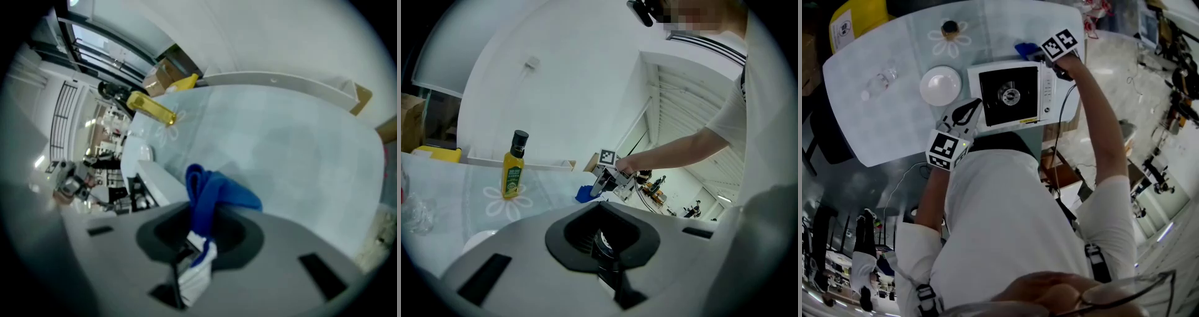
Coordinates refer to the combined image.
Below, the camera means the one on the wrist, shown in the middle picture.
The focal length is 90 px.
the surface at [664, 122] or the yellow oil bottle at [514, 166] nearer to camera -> the yellow oil bottle at [514, 166]
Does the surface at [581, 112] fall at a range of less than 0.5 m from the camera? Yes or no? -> no
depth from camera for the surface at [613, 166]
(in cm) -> 33.0 cm
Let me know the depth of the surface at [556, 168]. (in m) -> 0.982 m
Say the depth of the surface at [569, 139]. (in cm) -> 109.6 cm
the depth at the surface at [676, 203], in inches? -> 141.9 in
